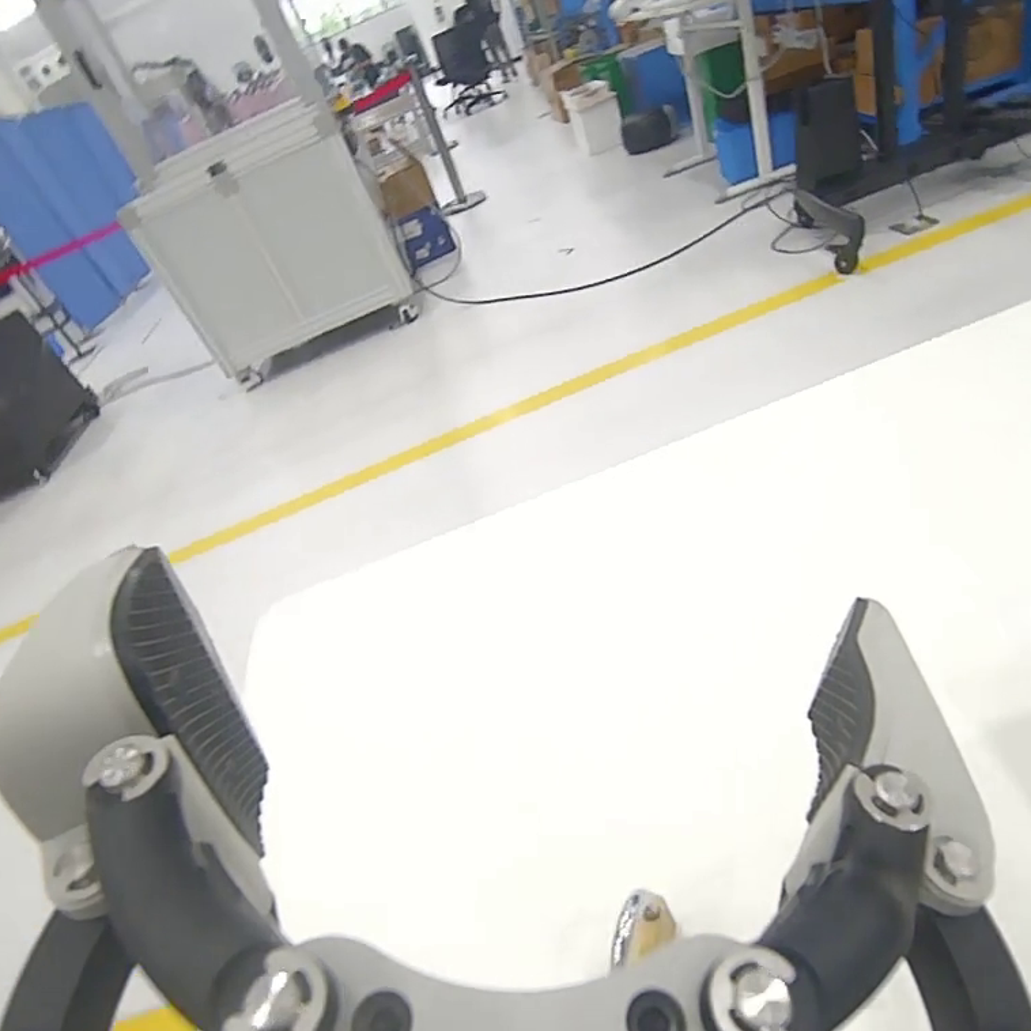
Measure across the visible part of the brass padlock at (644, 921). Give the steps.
Actual size ≈ 2.7 cm
Endpoints: (612, 942), (668, 906)
Apparent size = √((668 − 612)² + (942 − 906)²) = 67 px
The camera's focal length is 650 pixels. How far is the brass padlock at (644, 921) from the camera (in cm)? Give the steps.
Distance = focal length × actual size / apparent size = 650 × 2.7 / 67 = 26.2 cm
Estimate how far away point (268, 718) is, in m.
0.443
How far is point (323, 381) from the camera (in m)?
2.814
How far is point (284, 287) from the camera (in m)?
2.844
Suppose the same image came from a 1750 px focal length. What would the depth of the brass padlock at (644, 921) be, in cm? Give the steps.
Distance = focal length × actual size / apparent size = 1750 × 2.7 / 67 = 70.5 cm
